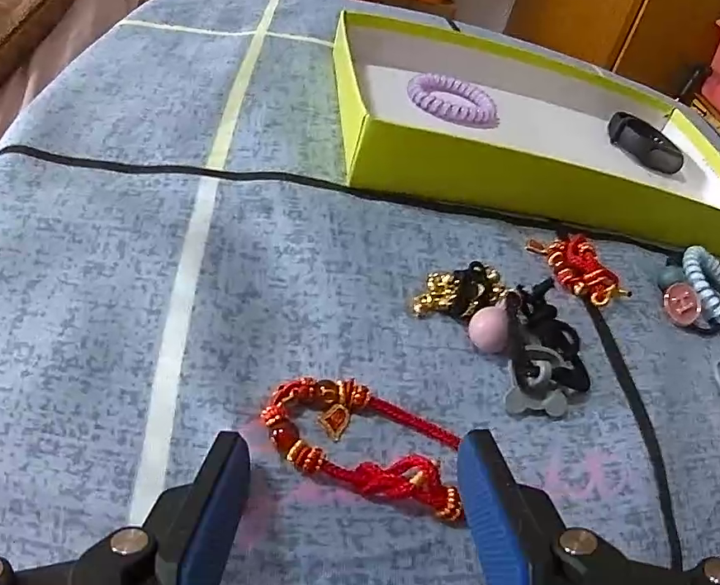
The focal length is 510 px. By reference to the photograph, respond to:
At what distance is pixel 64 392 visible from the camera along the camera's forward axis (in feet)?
0.390

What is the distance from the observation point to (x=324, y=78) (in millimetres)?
273

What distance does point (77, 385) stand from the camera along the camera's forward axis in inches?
4.77

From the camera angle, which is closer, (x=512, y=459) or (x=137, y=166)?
(x=512, y=459)

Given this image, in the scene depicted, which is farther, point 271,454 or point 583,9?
point 583,9

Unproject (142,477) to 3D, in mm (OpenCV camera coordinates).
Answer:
(-53, 45, 111)

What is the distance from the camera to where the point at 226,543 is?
3.49 inches

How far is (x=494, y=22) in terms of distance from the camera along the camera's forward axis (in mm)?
1668

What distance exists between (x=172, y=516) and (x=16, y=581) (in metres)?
0.032

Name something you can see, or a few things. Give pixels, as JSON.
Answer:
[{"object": "red knotted cord bracelet", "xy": [358, 446]}]

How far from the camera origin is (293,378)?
0.142 m

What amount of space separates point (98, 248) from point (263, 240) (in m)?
0.057

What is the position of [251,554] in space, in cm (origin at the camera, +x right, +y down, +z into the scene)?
(-2.5, 6.1, 10.5)

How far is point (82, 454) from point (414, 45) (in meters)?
0.293

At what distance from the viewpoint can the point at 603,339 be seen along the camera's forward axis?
0.180 meters

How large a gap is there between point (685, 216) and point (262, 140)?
0.215 m

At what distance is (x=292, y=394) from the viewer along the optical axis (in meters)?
0.136

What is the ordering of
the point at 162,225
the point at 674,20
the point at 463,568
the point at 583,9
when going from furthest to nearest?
1. the point at 583,9
2. the point at 674,20
3. the point at 162,225
4. the point at 463,568
